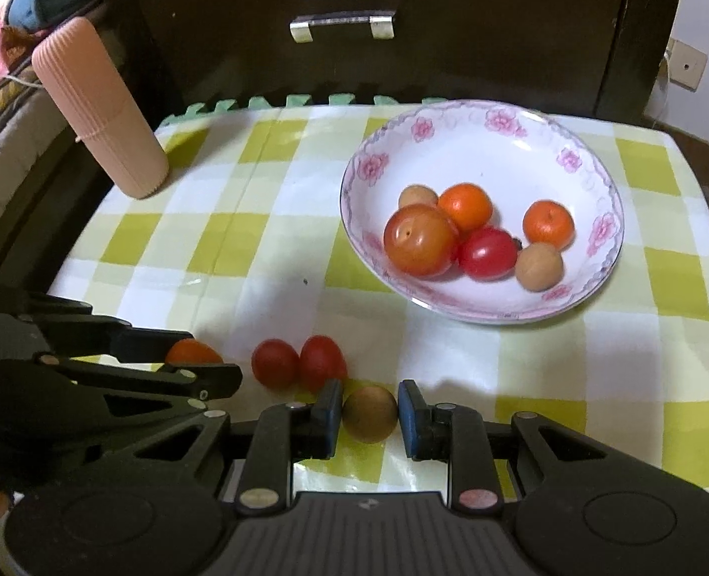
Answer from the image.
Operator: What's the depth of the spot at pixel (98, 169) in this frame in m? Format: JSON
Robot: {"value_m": 0.345}
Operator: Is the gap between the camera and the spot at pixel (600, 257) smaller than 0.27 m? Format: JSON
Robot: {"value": true}
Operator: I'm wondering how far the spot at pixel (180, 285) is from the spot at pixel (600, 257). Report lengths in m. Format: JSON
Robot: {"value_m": 0.283}
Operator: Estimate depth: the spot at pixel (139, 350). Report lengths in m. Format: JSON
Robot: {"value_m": 0.168}
